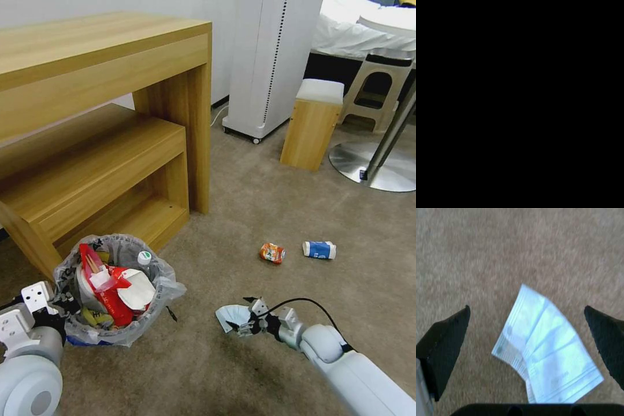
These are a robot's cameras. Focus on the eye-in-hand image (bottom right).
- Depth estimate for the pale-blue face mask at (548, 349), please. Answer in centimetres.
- About 16.6 centimetres.
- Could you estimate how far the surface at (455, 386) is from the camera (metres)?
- I'd estimate 0.158 metres.
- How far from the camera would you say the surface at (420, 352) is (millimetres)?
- The camera is 72 millimetres from the surface at (420, 352).
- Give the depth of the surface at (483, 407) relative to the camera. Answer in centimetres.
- It's roughly 5.2 centimetres from the lens.
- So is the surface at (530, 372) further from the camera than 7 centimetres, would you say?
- Yep
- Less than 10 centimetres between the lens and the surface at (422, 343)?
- Yep
